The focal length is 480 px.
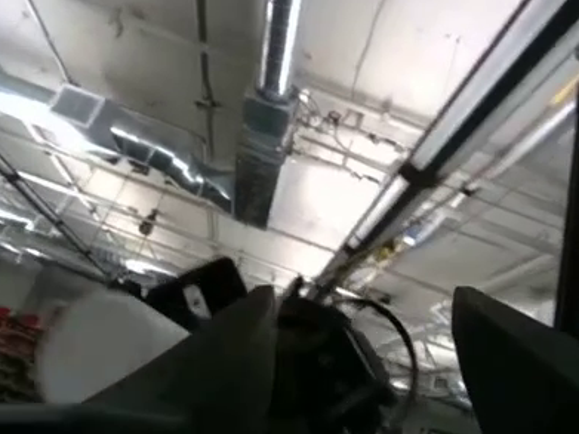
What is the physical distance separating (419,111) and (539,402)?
311.9cm

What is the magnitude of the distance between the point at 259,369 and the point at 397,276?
16.156ft

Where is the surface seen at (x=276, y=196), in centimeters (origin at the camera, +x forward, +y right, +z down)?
(392.4, -10.0, -16.8)

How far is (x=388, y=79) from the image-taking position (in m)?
2.855

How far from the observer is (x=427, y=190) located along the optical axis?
2205mm

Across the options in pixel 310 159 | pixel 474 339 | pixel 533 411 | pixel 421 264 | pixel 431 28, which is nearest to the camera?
pixel 533 411

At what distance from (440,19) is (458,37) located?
0.138 meters

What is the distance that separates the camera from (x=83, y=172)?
4.984 meters

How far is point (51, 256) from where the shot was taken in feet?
19.994

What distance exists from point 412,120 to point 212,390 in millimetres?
3189

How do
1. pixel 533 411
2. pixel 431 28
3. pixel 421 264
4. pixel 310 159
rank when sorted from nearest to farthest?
pixel 533 411
pixel 431 28
pixel 310 159
pixel 421 264

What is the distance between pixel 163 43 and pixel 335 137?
1.270m

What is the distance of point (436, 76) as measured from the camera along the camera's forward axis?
2711 millimetres

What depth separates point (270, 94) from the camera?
2779mm

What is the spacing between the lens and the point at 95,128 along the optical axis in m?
3.591

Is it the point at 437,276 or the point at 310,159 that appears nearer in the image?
the point at 310,159

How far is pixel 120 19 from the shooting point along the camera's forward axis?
10.026 feet

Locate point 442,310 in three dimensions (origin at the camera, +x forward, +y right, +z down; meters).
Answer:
(5.084, 1.660, 1.012)

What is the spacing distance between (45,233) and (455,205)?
484.6 cm

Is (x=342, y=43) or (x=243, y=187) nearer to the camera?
(x=342, y=43)

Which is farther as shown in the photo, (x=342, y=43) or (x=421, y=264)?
(x=421, y=264)

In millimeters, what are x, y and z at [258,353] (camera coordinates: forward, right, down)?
(85, -5, 24)

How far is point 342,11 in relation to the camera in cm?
254.6
